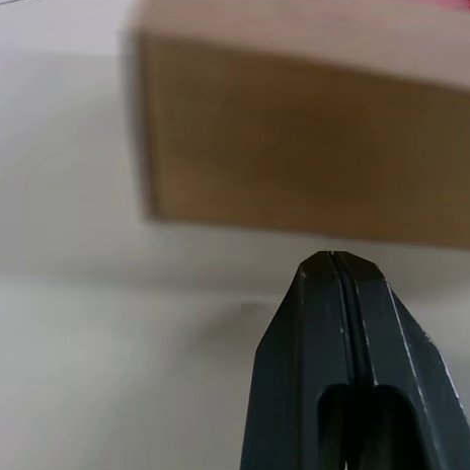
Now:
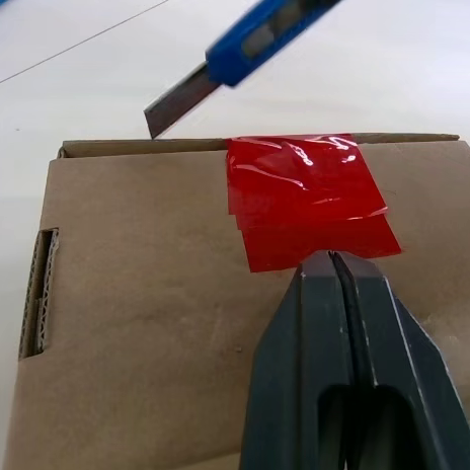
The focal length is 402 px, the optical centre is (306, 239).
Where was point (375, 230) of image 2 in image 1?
out of view
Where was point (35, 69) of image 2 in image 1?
out of view
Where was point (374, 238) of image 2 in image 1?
out of view
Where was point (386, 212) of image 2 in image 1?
out of view
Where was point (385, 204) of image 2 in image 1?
out of view
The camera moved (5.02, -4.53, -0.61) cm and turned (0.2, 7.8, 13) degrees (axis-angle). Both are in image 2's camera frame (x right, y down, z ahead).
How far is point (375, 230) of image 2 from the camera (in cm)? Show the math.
In image 1: out of view, so can't triangulate
Estimated depth ≈ 12.1 cm
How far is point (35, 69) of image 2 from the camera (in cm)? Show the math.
In image 1: out of view, so can't triangulate
Estimated depth ≈ 25.1 cm
